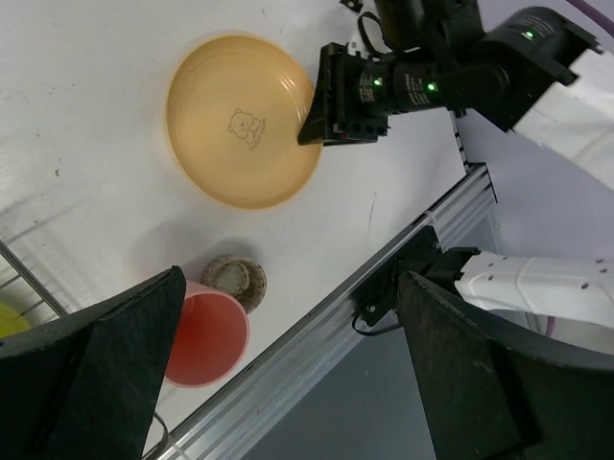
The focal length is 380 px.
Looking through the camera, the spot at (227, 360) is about 35 centimeters away.
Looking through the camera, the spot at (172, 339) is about 14 centimeters away.
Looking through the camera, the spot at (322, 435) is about 57 centimeters away.
